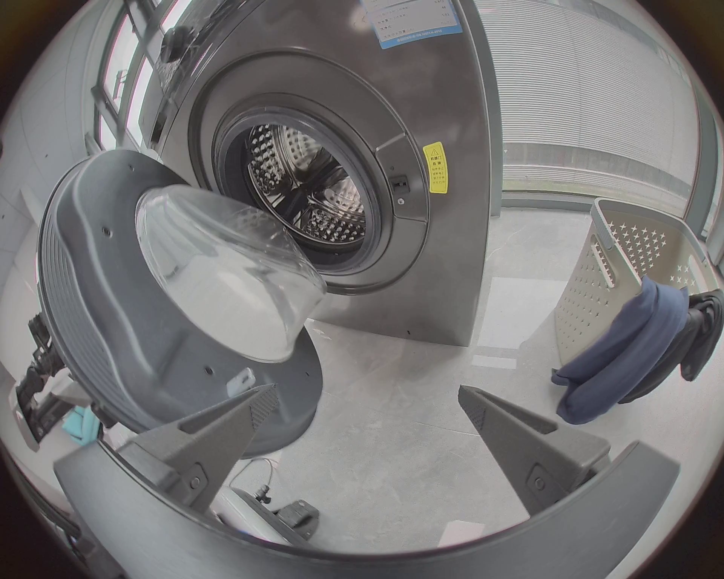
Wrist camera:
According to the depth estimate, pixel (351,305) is 51.4cm from the camera.
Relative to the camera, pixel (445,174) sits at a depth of 17.5cm.
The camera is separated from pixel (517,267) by 58.2cm.
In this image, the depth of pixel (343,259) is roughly 38.7cm.
